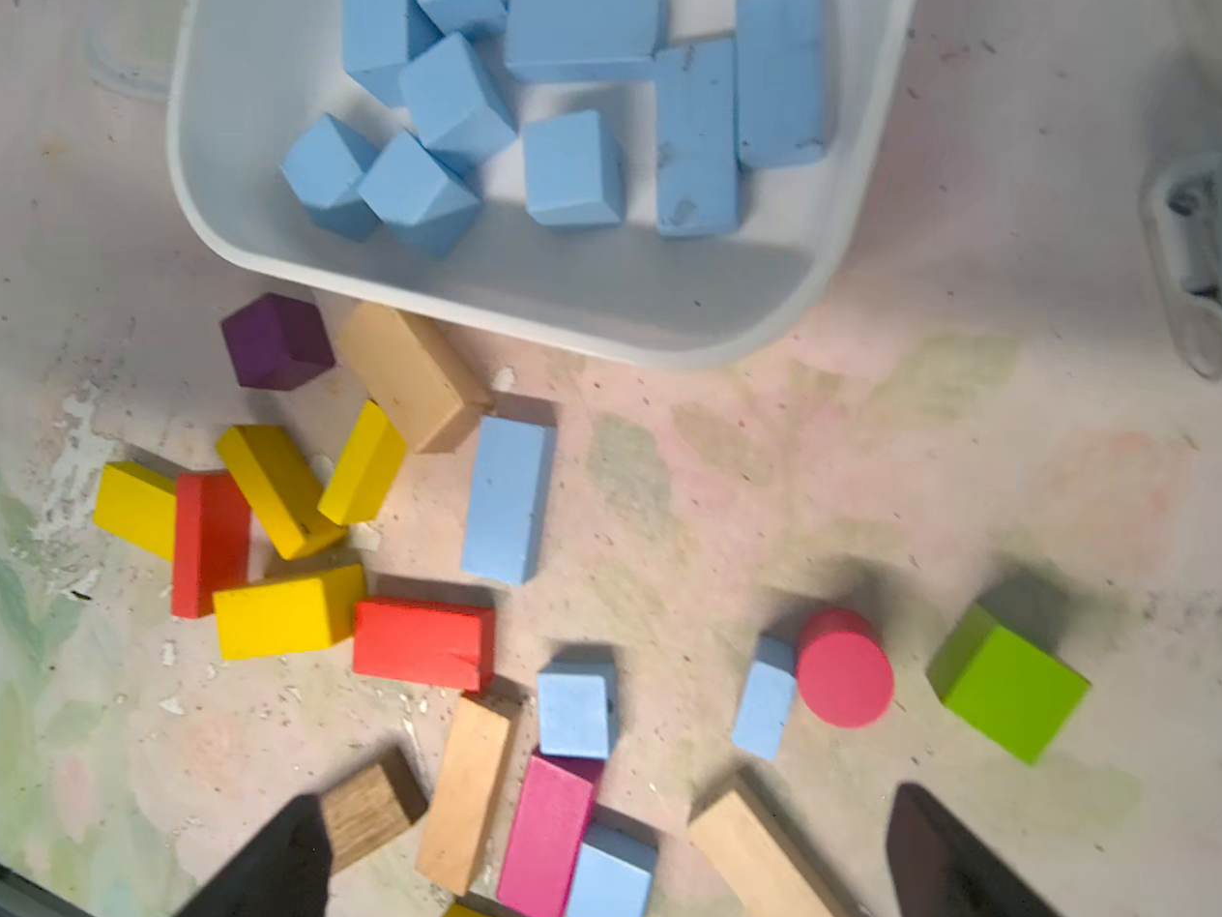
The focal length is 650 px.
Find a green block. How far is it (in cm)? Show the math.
Position in the image: (1004, 686)
Endpoints: (974, 727), (1032, 644)
Size in pixels = sqrt((1032 - 974)**2 + (727 - 644)**2) = 101 px
True size ~ 3.0 cm
Depth = focal length * true size / size in pixels = 650 * 3.0 / 101 = 19.3 cm
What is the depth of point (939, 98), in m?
0.23
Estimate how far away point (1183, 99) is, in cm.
21.0
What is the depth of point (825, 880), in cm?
24.3
